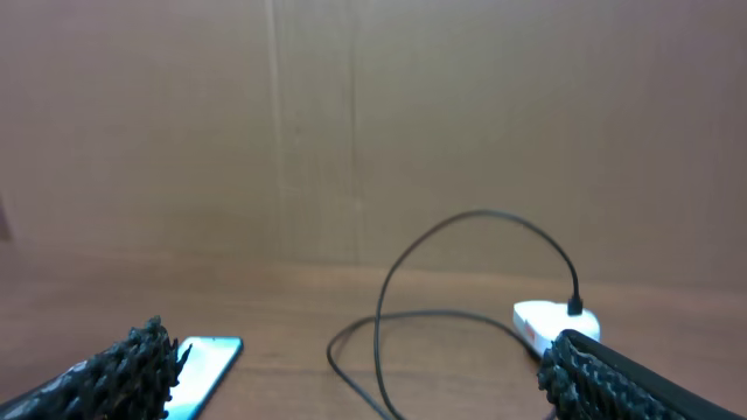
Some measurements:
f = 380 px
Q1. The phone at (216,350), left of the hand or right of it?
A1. Left

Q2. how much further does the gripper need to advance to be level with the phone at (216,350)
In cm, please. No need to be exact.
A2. 26 centimetres

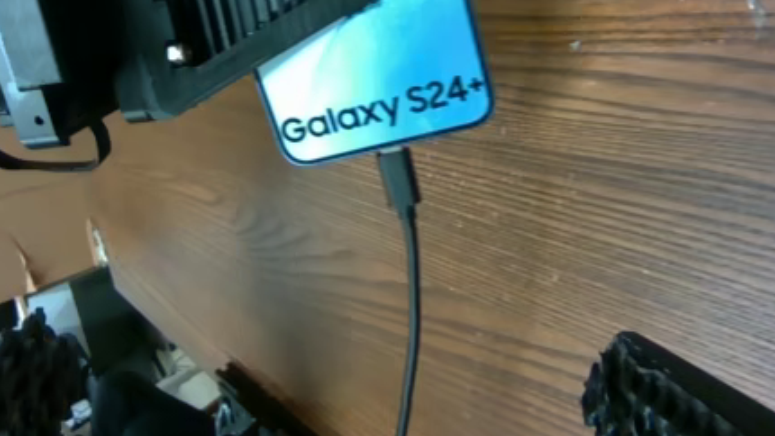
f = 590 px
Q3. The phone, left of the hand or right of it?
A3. Right

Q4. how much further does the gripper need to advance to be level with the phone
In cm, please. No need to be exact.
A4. 11 centimetres

